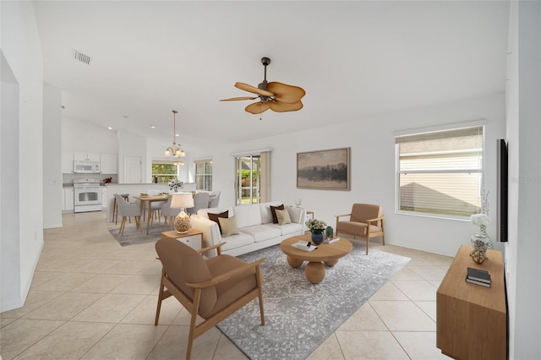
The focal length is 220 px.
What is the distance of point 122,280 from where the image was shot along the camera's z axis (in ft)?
9.27

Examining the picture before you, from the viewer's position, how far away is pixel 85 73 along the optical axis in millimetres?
4176

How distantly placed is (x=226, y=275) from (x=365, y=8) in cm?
265

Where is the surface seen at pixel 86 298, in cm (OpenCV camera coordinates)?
(-199, 128, 239)

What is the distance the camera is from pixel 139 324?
78.3 inches

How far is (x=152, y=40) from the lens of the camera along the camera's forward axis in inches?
114

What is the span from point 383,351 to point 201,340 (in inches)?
56.3

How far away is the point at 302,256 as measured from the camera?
2.68 m

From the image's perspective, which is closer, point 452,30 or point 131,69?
point 452,30

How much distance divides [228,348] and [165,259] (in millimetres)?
855

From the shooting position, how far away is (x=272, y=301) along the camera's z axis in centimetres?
236

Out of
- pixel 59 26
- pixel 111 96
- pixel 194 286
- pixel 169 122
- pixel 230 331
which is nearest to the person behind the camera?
pixel 194 286

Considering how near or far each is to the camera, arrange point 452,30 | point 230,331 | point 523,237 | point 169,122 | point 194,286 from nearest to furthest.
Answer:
1. point 523,237
2. point 194,286
3. point 230,331
4. point 452,30
5. point 169,122

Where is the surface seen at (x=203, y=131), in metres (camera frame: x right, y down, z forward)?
(-2.15, -1.55, 7.07)

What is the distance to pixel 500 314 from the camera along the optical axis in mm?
1373

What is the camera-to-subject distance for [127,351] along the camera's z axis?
1674 millimetres

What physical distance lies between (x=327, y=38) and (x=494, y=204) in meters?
3.48

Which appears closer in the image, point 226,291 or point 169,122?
point 226,291

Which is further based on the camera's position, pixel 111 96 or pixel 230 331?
pixel 111 96

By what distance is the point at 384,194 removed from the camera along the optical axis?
4473 millimetres

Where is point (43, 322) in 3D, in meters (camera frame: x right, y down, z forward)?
(-2.05, 1.28, 2.00)

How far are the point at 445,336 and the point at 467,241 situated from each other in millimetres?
2810

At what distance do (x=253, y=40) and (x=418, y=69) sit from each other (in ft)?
7.19
